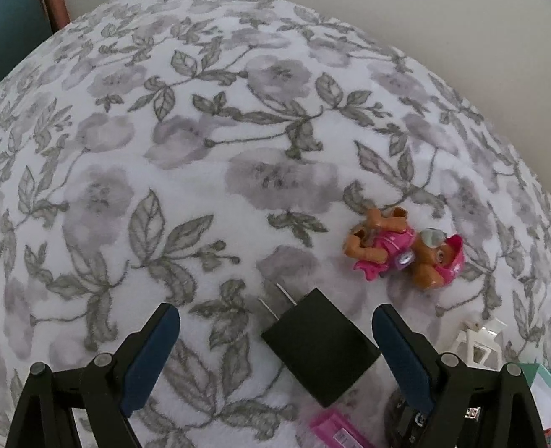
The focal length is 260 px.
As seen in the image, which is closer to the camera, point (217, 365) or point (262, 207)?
point (217, 365)

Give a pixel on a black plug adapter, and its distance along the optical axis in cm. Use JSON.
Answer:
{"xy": [319, 353], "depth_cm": 11.2}

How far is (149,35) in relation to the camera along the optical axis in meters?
0.23

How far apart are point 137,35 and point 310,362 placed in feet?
1.29

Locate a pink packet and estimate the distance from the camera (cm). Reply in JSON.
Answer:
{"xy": [351, 446], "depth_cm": 10.6}

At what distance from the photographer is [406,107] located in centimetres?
22.0

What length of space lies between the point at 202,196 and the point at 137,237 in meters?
0.05

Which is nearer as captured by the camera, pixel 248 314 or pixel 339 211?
pixel 248 314

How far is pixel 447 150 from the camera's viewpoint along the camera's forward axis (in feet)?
0.68

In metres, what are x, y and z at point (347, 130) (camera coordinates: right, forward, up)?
(0.059, 0.196, 0.077)

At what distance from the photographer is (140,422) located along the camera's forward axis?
0.11 m

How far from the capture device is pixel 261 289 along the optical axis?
0.15m

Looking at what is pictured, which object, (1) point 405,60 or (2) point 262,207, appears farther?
(1) point 405,60

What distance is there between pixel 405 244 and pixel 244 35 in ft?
0.90

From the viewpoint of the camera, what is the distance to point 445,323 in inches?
5.83

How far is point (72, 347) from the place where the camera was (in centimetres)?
11.6

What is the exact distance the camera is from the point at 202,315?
0.14 meters

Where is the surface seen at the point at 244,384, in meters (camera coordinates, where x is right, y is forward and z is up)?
(-0.018, 0.125, -0.091)
